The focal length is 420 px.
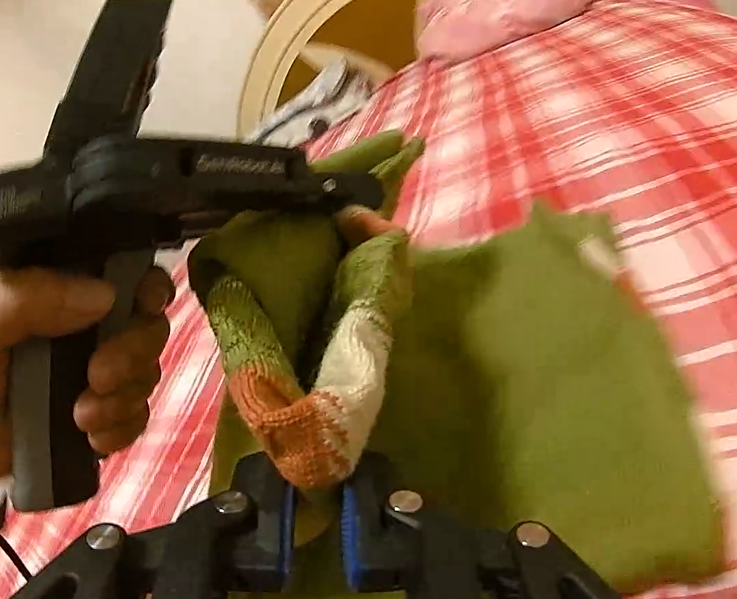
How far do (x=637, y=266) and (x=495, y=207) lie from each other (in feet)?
0.509

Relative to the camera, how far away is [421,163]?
1.739ft

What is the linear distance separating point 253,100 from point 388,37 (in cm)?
67.2

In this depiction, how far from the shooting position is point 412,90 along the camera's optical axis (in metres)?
1.025

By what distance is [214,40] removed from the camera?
152.7 cm

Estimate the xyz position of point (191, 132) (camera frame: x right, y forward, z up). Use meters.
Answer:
(-0.870, 1.860, 0.858)

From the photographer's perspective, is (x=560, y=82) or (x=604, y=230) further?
(x=560, y=82)

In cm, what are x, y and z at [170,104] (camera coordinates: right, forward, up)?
(-96.0, 177.1, 99.8)

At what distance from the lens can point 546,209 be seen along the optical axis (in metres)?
0.283

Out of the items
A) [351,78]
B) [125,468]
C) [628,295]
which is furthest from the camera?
[351,78]

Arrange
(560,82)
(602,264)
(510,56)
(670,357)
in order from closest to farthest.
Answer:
(670,357)
(602,264)
(560,82)
(510,56)

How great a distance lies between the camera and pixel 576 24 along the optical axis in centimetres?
74.1

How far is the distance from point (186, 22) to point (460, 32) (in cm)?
127.7

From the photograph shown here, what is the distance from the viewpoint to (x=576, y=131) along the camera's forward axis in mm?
361

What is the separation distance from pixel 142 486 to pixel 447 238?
351mm

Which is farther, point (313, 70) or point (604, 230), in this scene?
point (313, 70)

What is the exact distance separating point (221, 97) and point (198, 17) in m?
0.421

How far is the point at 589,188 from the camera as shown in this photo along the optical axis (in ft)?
0.934

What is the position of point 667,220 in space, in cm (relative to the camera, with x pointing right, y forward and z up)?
(19.5, 21.6, 5.1)

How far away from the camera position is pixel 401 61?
1.439m

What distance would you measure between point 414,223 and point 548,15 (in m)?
0.923

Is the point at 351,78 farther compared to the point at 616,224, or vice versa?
the point at 351,78

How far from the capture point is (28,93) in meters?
1.406
